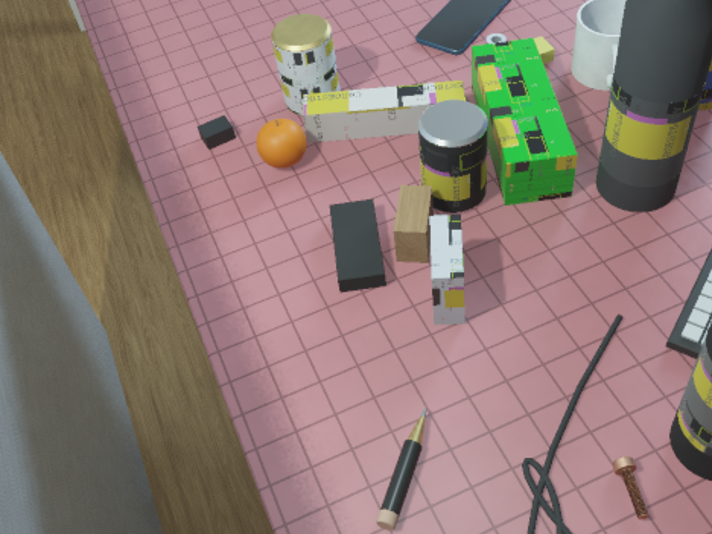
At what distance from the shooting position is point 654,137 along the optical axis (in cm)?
83.3

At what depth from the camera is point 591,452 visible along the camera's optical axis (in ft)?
2.451

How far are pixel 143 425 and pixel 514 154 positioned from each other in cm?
119.5

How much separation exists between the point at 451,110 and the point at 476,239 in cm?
14.4

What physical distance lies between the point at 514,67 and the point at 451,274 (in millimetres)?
333

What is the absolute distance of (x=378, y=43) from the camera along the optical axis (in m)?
1.162

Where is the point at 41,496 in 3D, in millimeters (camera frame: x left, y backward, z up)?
(351, -936, -256)

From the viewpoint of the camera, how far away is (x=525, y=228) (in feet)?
3.019

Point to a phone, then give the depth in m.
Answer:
(463, 19), 1.164 m

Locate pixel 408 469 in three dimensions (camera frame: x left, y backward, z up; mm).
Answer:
(-46, -738, -179)

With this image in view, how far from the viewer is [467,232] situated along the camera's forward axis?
92.6 cm

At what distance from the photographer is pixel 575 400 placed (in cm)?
77.5

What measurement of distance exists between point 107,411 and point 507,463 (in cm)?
101.8

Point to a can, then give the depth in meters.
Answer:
(305, 58), 1.002 meters

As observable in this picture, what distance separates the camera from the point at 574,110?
1.034 m

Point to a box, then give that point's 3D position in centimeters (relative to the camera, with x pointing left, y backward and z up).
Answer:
[448,270], at (-8.8, -79.6, -0.3)

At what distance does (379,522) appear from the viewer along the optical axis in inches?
28.08
